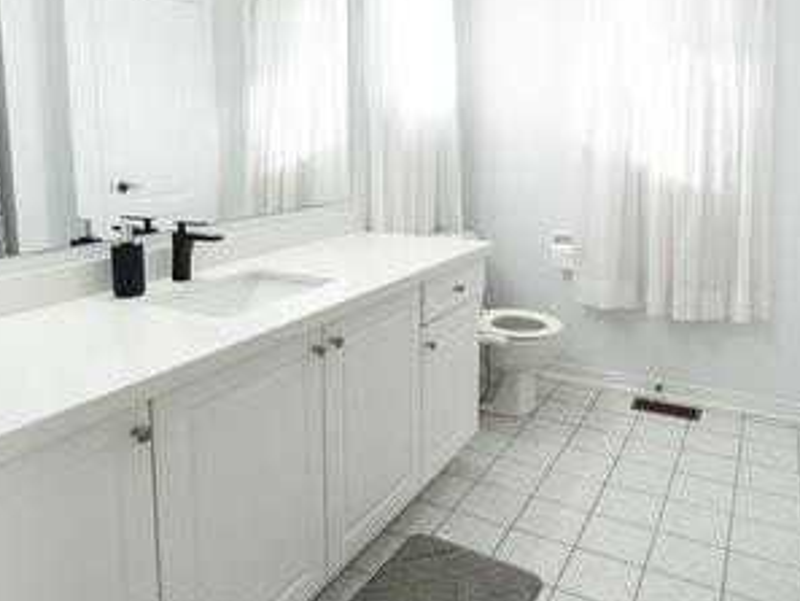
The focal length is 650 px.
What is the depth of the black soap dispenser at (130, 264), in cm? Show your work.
Opposite edges: (125, 219), (130, 298)
Actual size ≈ 20.4 cm
Size in the image = √((130 - 125)² + (298 - 219)²) = 79 px
Depth = focal length × actual size / size in the image = 650 × 20.4 / 79 = 167.8 cm
